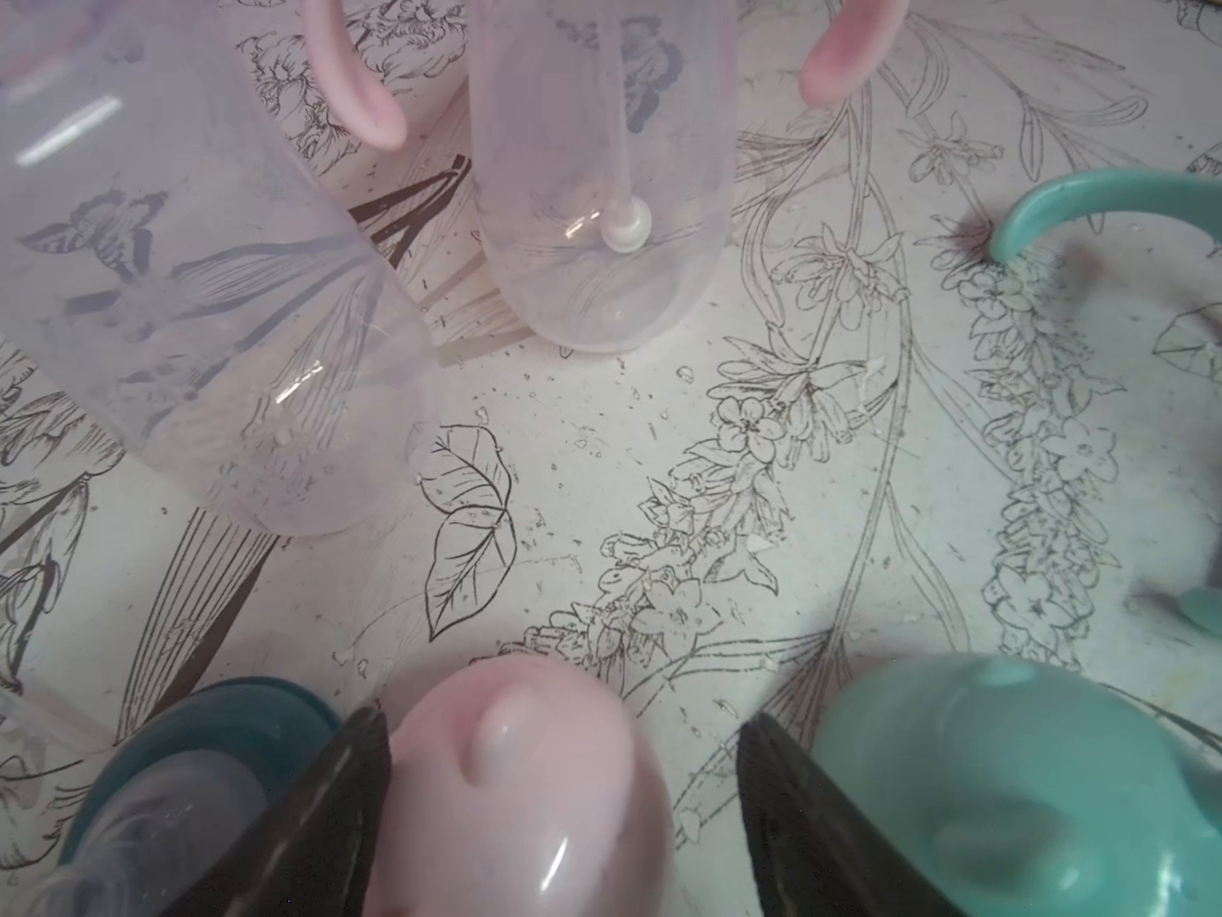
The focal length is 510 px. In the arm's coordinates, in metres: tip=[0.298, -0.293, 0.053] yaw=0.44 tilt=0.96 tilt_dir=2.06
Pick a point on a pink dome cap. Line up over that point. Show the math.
Pink dome cap: pixel (525, 801)
Going straight down, the gripper lands at: (567, 740)
Offset right in the picture ≈ -0.007 m
Offset up in the picture ≈ -0.008 m
Picture right, in the arm's axes = (cos(yaw), sin(yaw)) = (cos(0.44), sin(0.44)) = (0.905, 0.426)
Picture up, in the arm's axes = (-sin(yaw), cos(yaw)) = (-0.426, 0.905)
Move = offset right × picture right + offset up × picture up = -0.007 × (0.905, 0.426) + (-0.008) × (-0.426, 0.905) = (-0.003, -0.010) m
Goal = tip + move = (0.298, -0.293) + (-0.003, -0.010) = (0.295, -0.303) m
Length of the move = √((-0.003)² + (-0.010)²) = 0.010 m
Lined up to begin with (within 0.02 m)? 0.010 < 0.02, so yes
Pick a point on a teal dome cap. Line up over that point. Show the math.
Teal dome cap: pixel (1008, 793)
Going straight down, the gripper lands at: (567, 740)
Offset right in the picture ≈ 0.074 m
Offset up in the picture ≈ -0.008 m
Picture right, in the arm's axes = (cos(yaw), sin(yaw)) = (cos(0.44), sin(0.44)) = (0.905, 0.426)
Picture up, in the arm's axes = (-sin(yaw), cos(yaw)) = (-0.426, 0.905)
Move = offset right × picture right + offset up × picture up = 0.074 × (0.905, 0.426) + (-0.008) × (-0.426, 0.905) = (0.070, 0.024) m
Goal = tip + move = (0.298, -0.293) + (0.070, 0.024) = (0.368, -0.269) m
Length of the move = √(0.070² + 0.024²) = 0.074 m
Lined up to begin with (within 0.02 m)? 0.074 ≥ 0.02, so no
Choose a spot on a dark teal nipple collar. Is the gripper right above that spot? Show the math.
Dark teal nipple collar: pixel (208, 738)
Going straight down, the gripper lands at: (567, 740)
Offset right in the picture ≈ -0.085 m
Offset up in the picture ≈ 0.001 m
Picture right, in the arm's axes = (cos(yaw), sin(yaw)) = (cos(0.44), sin(0.44)) = (0.905, 0.426)
Picture up, in the arm's axes = (-sin(yaw), cos(yaw)) = (-0.426, 0.905)
Move = offset right × picture right + offset up × picture up = -0.085 × (0.905, 0.426) + 0.001 × (-0.426, 0.905) = (-0.077, -0.035) m
Goal = tip + move = (0.298, -0.293) + (-0.077, -0.035) = (0.221, -0.328) m
Length of the move = √((-0.077)² + (-0.035)²) = 0.085 m
Lined up (within 0.02 m)? 0.085 ≥ 0.02, so no
